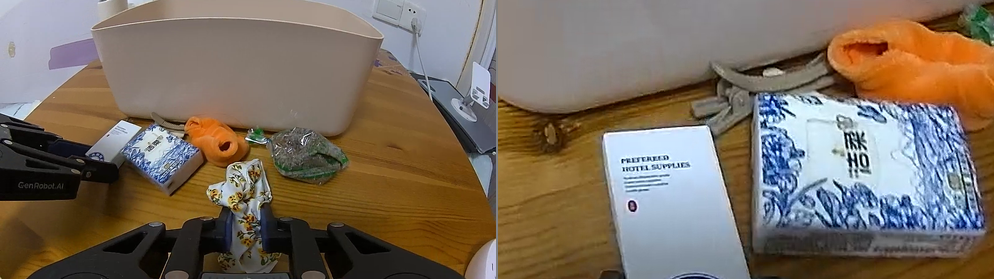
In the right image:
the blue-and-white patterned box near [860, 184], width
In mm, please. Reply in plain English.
Side to side, the width of the blue-and-white patterned box near [860, 184] is about 46 mm.

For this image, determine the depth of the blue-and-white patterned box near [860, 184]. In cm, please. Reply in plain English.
From where the picture was taken, the blue-and-white patterned box near [860, 184] is about 17.2 cm away.

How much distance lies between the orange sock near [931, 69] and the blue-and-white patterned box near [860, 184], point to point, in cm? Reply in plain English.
A string stretched from the orange sock near [931, 69] to the blue-and-white patterned box near [860, 184] would measure 5.5 cm.

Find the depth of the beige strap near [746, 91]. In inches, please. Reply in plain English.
The beige strap near [746, 91] sits 8.3 in from the camera.

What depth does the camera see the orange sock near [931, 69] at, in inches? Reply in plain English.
The orange sock near [931, 69] appears at a camera distance of 8.0 in.

